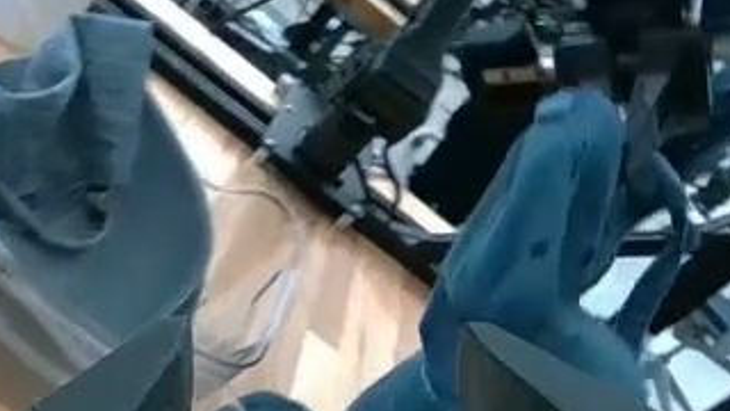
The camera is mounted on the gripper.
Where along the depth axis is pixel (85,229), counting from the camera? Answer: Estimated at 41.6 centimetres.
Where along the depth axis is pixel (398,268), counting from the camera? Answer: Estimated at 80.9 centimetres.
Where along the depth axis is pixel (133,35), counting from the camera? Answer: Estimated at 42.1 centimetres.
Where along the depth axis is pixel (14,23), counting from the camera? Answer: Estimated at 57.5 centimetres.
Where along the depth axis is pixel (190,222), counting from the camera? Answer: Estimated at 45.2 centimetres.
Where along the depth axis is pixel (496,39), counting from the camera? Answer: Estimated at 45.5 centimetres.
